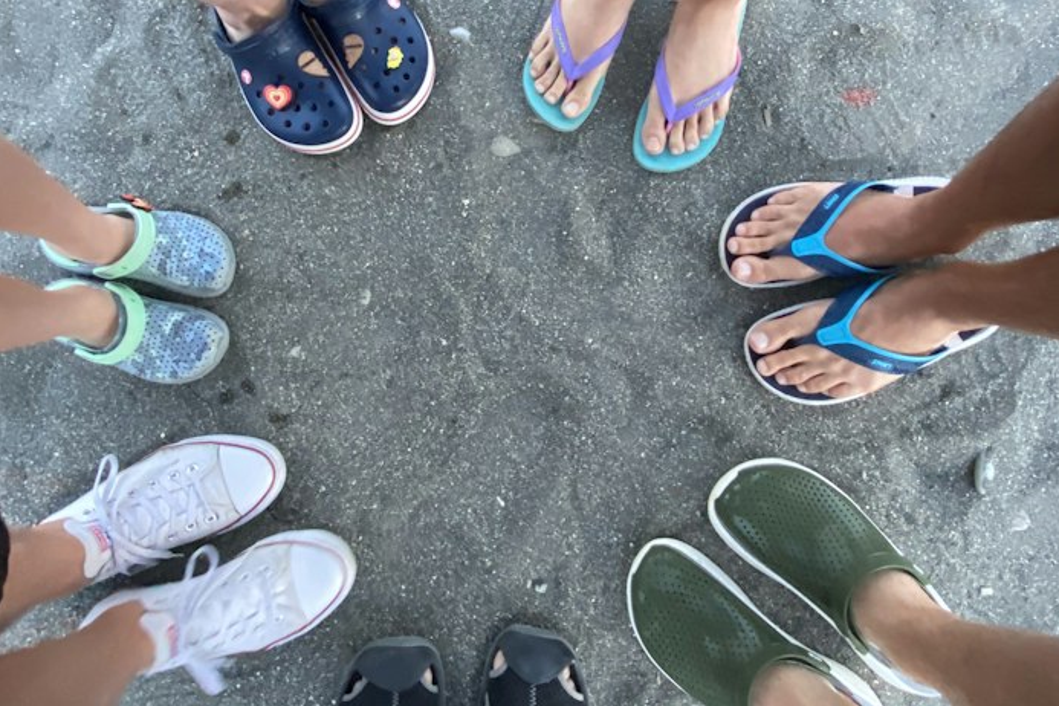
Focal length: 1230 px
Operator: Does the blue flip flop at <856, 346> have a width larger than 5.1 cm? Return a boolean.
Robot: true
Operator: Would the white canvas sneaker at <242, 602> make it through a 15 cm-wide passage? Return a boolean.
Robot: true
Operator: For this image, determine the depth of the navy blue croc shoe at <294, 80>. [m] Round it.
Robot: 1.16 m
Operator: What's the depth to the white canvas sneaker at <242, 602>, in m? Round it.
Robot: 1.11 m
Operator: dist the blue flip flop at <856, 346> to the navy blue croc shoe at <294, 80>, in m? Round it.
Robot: 0.58 m
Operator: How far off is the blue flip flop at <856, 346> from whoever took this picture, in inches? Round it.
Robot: 44 in
